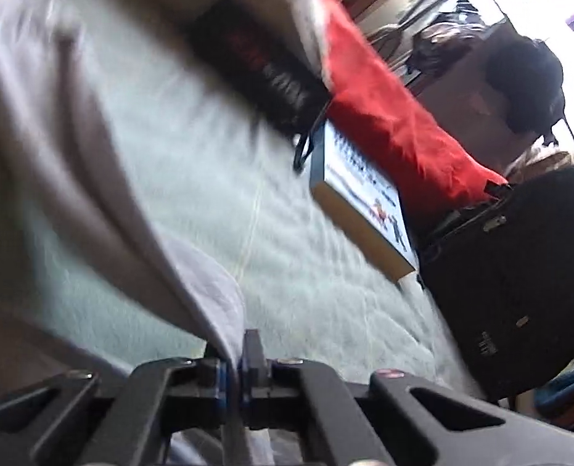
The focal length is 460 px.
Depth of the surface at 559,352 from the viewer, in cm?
67.0 centimetres
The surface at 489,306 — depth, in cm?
70.0 centimetres
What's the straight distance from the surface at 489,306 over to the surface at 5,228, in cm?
70.7 centimetres
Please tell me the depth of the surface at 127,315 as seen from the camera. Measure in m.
0.206 metres
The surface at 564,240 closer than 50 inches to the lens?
Yep
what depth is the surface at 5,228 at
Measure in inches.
6.8 inches
